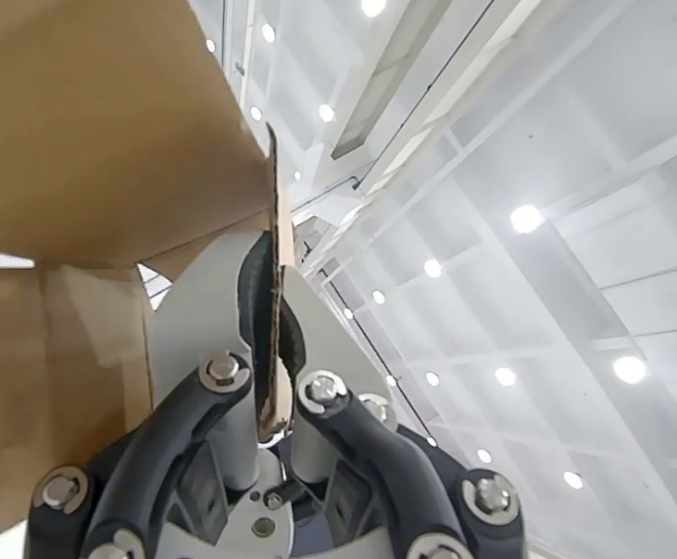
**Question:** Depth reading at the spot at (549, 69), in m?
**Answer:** 3.11 m.

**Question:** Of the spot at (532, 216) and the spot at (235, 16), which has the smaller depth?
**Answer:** The spot at (532, 216).

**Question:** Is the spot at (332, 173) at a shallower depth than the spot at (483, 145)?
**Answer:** Nope.

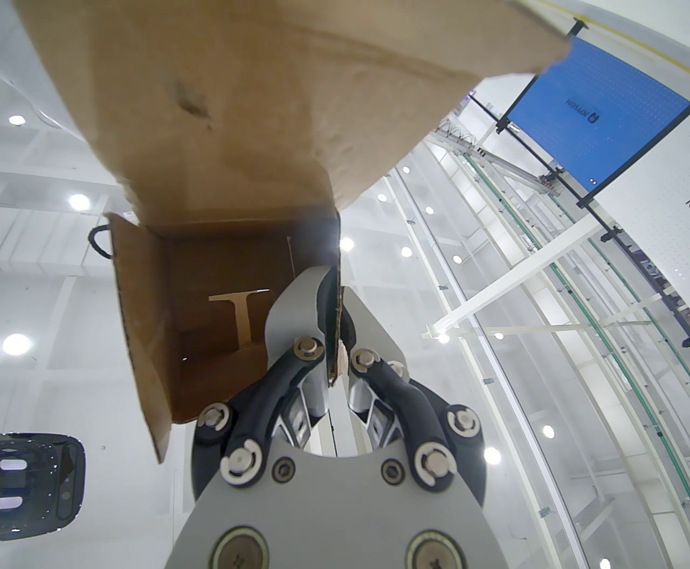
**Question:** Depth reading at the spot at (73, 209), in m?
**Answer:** 5.71 m.

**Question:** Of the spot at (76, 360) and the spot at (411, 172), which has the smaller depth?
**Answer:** The spot at (76, 360).

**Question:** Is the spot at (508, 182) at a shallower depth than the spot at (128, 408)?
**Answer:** Nope.

